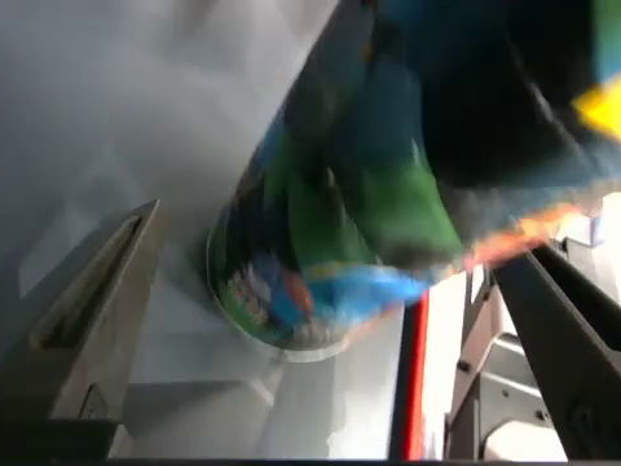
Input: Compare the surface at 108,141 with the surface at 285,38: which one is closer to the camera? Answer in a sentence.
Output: The surface at 108,141 is closer.
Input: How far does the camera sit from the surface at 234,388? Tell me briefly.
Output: About 14.3 centimeters from the camera.
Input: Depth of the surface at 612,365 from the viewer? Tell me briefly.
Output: Maybe 7.4 centimeters.
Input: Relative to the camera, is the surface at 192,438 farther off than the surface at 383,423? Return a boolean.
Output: false
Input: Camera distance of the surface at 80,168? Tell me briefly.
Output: Looks like 15.4 centimeters.
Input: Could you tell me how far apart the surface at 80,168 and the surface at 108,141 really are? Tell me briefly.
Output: 1.6 centimeters
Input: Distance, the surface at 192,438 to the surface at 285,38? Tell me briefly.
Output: roughly 20.9 centimeters
